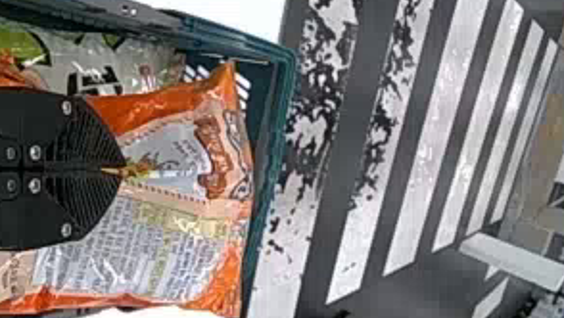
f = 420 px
The point at <540, 163>: how much farther than the point at <106, 315> (m)? Leave out the unit.

5.74

Estimate depth: the point at <281, 198>. Report lengths in m. Leave out the unit.

1.92

farther from camera: the point at <307, 282> or the point at <522, 39>?

point at <522, 39>

Tell me how far it is between the point at <106, 315> and the point at <534, 181>. Report lengths in m. Leave out the unit.

6.89

The point at <296, 125> further away than the point at <534, 181>? (yes/no)

no

